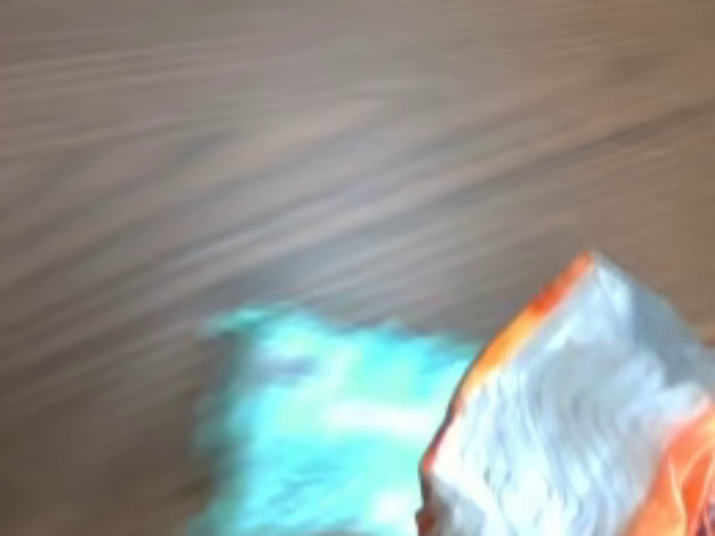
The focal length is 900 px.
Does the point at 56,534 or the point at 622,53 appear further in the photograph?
the point at 622,53

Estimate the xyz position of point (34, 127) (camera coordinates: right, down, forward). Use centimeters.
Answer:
(-10.9, -4.9, 34.0)

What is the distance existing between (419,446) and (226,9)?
0.180 meters

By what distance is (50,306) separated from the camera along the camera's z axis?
334 mm

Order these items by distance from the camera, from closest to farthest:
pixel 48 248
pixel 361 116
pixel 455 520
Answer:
pixel 455 520 < pixel 48 248 < pixel 361 116

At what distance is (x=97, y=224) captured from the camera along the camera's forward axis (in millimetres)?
340

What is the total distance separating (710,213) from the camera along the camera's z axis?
381 mm

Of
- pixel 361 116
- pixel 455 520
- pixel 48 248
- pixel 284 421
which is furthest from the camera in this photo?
pixel 361 116

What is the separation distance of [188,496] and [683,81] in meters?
0.268

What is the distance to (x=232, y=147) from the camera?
350mm

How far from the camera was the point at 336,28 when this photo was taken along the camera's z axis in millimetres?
362

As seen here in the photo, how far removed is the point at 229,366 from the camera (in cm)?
34.1

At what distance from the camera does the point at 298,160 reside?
1.159 feet

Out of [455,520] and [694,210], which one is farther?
[694,210]

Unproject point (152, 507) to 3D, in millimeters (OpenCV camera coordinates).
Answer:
(-69, 83, 331)

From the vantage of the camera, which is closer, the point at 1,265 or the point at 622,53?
the point at 1,265

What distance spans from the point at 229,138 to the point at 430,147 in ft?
0.252

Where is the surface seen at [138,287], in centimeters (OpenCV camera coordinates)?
(-7.5, 0.7, 33.9)

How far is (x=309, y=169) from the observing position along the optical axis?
0.354m

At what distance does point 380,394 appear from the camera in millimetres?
324

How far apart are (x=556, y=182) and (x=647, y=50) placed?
0.078m

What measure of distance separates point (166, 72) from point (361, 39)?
2.93 inches

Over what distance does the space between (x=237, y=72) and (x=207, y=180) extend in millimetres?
43
